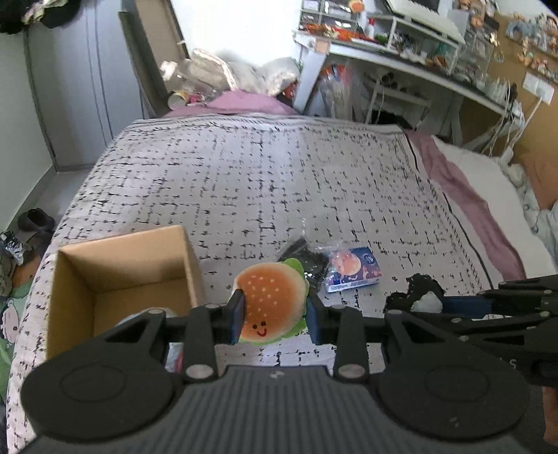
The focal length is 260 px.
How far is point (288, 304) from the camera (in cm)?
12.8
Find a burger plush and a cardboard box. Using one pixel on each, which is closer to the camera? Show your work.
Burger plush: at (276, 289), depth ≈ 13.0 cm
Cardboard box: at (105, 281), depth ≈ 25.8 cm
Compare the depths: 13.0 < 25.8
Closer: burger plush
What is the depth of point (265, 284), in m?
0.132
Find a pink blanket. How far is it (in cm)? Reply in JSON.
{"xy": [446, 174], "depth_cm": 52.3}
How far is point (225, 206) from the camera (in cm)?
39.3
